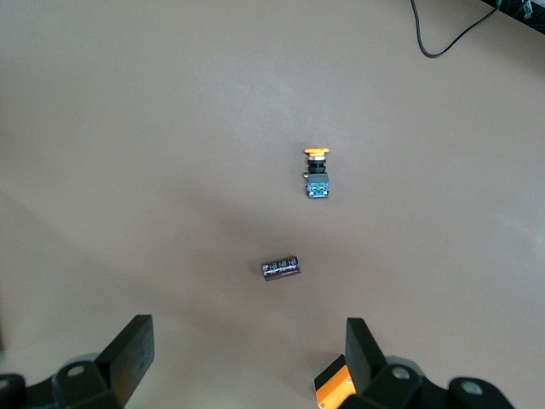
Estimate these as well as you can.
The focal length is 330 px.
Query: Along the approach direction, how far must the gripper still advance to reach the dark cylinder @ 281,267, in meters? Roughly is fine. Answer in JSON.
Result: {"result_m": 0.38}
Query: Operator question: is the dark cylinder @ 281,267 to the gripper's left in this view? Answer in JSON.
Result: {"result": false}
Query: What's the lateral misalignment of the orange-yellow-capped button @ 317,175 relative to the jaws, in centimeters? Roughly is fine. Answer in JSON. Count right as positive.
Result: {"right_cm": 8}
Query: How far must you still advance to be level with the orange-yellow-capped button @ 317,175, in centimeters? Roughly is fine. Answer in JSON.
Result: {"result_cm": 37}
